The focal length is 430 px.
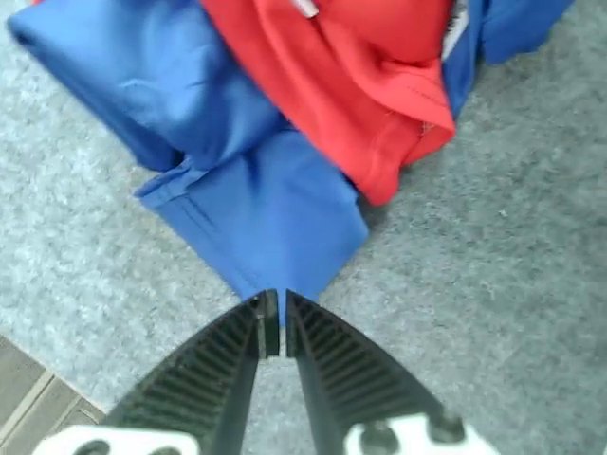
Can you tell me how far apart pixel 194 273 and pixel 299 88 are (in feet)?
0.365

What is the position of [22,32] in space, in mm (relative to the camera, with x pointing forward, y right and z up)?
(130, -85, 60)

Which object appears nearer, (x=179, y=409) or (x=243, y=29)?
(x=179, y=409)

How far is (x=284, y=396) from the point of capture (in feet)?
0.750

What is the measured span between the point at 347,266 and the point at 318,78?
0.094 m

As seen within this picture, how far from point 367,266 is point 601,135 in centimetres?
12.1

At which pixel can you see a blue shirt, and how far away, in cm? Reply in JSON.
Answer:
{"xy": [257, 199], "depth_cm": 20.7}

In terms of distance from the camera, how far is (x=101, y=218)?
0.220 metres

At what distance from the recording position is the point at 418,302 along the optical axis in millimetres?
214

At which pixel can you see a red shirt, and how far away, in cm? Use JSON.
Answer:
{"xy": [360, 76], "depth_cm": 15.9}

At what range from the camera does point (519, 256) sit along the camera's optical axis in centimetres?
20.6

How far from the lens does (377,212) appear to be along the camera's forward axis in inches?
8.19

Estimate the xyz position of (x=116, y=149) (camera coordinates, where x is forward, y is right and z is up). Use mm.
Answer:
(213, -92, 40)

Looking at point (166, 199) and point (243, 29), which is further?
point (166, 199)

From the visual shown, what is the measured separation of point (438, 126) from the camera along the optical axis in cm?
18.3

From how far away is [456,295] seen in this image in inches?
8.33

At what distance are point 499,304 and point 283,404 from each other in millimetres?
122

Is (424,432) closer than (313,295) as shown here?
Yes

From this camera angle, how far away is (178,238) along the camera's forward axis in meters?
0.219
